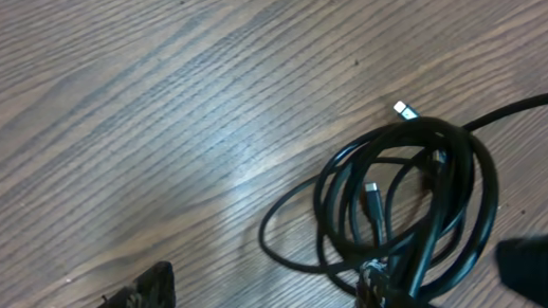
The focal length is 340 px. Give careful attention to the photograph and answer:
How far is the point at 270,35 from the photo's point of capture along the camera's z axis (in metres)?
0.271

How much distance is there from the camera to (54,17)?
9.40 inches

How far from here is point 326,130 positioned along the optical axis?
0.273 meters

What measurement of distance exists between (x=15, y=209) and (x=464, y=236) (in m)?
0.342

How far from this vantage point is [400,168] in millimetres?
284

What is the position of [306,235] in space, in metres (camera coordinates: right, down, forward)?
(0.025, 0.062, 0.262)

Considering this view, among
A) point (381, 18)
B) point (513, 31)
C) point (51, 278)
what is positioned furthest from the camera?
point (513, 31)

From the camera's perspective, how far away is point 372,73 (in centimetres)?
28.7

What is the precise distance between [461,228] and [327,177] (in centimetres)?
12.8

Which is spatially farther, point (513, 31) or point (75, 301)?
point (513, 31)

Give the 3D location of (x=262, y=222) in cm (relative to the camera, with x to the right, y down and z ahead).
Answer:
(-0.8, 5.1, 25.6)

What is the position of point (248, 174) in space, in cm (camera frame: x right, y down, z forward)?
(-1.9, 1.5, 25.7)

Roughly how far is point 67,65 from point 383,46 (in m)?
0.244

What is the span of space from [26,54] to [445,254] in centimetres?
35.2

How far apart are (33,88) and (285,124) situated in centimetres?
17.7

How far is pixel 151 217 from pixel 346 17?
0.720 feet

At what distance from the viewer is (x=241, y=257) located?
0.821ft

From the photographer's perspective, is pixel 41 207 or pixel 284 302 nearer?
pixel 41 207

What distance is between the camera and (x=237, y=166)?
25.6 cm

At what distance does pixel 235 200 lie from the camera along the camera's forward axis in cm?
25.3

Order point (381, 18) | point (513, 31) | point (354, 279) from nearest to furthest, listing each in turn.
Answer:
point (354, 279), point (381, 18), point (513, 31)

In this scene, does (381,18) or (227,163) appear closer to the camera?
(227,163)

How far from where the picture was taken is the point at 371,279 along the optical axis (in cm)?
8.4
